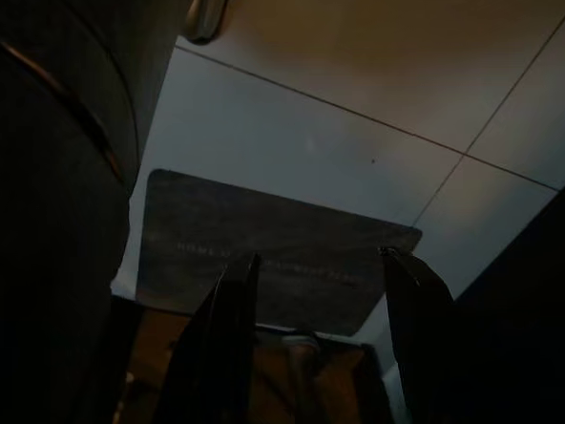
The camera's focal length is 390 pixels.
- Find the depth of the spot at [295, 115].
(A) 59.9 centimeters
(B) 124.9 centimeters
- (A)
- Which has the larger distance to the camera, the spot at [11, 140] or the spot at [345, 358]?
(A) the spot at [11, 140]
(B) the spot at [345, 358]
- (B)
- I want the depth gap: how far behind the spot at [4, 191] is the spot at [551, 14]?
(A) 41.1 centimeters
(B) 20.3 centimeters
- (A)
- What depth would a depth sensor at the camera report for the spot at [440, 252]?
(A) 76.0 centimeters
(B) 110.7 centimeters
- (A)
